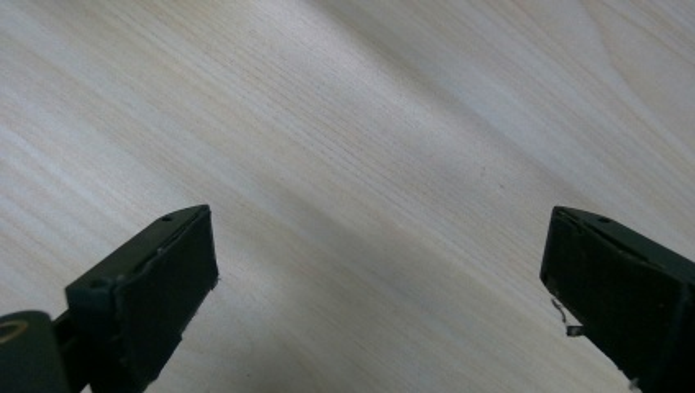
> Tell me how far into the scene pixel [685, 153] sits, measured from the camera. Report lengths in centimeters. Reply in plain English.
Pixel [685, 153] sits 14.9 cm from the camera.
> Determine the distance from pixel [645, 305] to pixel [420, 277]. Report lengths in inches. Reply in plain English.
The vector from pixel [645, 305] to pixel [420, 277] has a length of 3.2 in.
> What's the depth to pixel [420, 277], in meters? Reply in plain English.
Looking through the camera, pixel [420, 277] is about 0.140 m away.
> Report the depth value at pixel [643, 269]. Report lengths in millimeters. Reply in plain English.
From where the picture was taken, pixel [643, 269] is about 63 mm away.
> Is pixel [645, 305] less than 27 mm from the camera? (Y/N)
N
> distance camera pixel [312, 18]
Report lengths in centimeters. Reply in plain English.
From where the picture was taken, pixel [312, 18] is about 13.9 cm away.
